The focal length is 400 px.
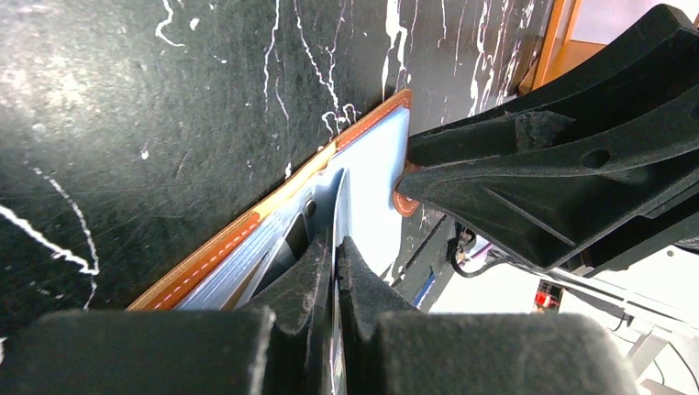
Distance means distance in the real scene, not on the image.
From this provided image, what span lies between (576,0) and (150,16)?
59.7 cm

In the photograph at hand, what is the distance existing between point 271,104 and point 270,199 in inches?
1.14

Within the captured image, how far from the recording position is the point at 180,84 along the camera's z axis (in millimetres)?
84

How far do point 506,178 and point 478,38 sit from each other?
0.447 feet

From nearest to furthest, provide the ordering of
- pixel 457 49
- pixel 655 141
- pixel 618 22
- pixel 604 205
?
pixel 655 141 → pixel 604 205 → pixel 457 49 → pixel 618 22

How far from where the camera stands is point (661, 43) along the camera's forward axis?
15.2 centimetres

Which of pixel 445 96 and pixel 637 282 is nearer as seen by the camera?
pixel 445 96

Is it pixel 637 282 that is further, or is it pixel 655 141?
pixel 637 282

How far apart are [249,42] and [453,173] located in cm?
10.9

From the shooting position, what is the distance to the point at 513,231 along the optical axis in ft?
0.636

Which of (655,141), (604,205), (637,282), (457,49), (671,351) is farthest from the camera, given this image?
(671,351)

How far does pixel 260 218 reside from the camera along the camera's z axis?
12.0 centimetres

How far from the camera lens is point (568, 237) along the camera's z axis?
17.5 centimetres

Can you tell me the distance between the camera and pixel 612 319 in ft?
2.483

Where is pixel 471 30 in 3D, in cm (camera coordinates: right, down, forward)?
(7.5, -10.4, 24.7)

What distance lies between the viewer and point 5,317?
0.224 feet

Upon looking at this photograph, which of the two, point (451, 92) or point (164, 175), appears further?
point (451, 92)

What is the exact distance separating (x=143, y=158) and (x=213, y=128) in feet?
0.062

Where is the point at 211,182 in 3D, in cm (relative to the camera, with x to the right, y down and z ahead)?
(-3.5, -0.4, 10.1)

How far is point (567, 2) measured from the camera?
0.491 m

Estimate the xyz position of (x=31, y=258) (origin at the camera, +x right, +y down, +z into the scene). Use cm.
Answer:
(-5.7, 1.1, 6.9)

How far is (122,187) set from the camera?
8.0 cm

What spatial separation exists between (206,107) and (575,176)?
0.135 m
